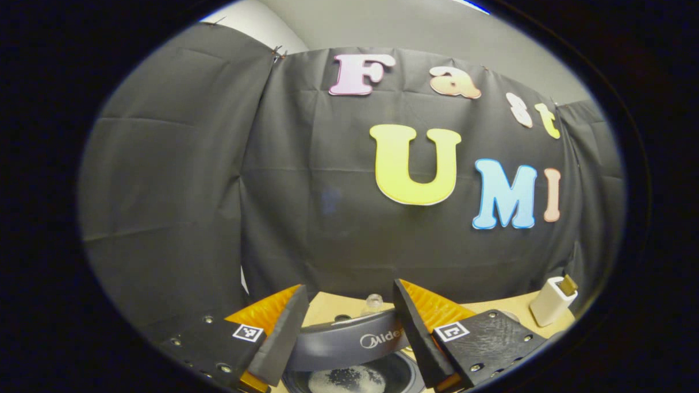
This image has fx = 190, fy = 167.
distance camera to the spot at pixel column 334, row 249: 66 centimeters
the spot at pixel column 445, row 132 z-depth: 59 centimeters
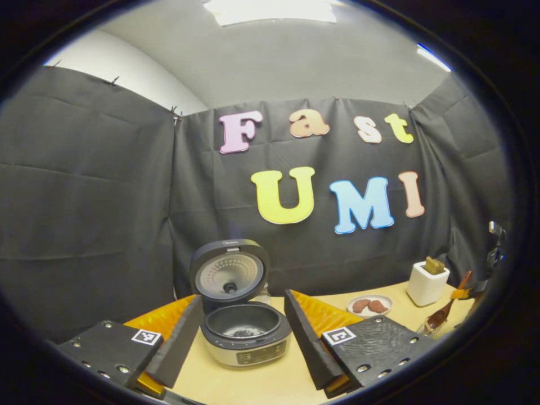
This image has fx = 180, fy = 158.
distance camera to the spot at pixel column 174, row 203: 101 centimeters
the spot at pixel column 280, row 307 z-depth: 67 centimeters
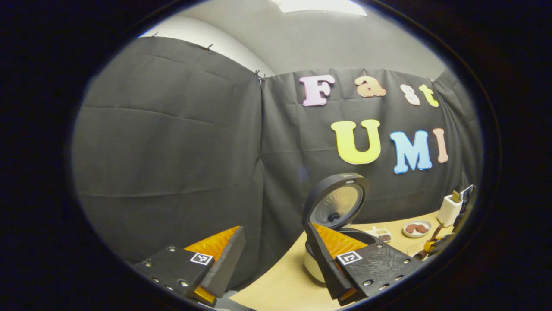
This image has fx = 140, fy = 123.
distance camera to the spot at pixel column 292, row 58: 227 centimeters
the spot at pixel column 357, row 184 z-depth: 36 centimeters
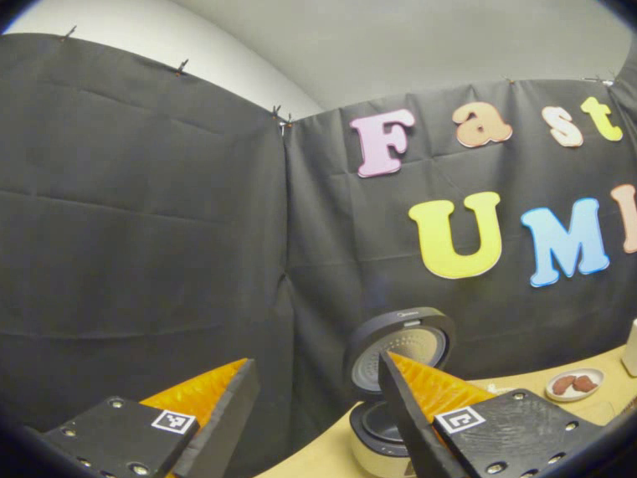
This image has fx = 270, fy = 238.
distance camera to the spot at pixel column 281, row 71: 251 centimeters
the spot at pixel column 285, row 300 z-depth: 112 centimeters
